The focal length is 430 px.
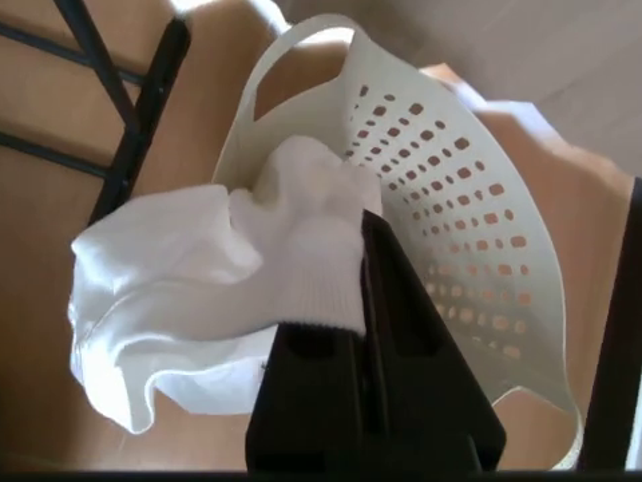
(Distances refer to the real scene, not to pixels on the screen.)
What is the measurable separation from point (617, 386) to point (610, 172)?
0.439m

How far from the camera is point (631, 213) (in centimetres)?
92.1

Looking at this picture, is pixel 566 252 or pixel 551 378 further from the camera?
pixel 566 252

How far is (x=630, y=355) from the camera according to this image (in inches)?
32.31

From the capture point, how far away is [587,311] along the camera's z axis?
34.89 inches

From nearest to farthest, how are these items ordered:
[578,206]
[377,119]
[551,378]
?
[551,378]
[377,119]
[578,206]

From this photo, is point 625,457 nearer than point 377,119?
No

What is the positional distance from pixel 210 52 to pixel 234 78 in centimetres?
6.0

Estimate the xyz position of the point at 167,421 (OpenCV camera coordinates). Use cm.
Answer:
(-24.2, 28.4, 67.5)

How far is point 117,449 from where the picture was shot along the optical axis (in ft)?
2.150

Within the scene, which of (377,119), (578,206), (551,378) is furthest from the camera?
(578,206)

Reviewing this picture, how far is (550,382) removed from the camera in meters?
0.447

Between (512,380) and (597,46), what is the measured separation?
0.492 m

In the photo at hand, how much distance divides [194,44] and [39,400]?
2.047 ft

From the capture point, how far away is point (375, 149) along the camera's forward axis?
0.634 m

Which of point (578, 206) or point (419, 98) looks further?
point (578, 206)

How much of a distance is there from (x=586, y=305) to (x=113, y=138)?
37.40 inches

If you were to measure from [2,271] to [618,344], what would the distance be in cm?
109.8

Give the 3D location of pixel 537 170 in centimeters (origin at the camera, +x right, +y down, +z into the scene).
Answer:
(44.4, -14.4, 89.3)

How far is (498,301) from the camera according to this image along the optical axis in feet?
1.849

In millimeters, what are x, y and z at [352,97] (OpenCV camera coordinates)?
(37, -168, 507)

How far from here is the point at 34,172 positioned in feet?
2.179

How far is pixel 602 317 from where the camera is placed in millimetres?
891
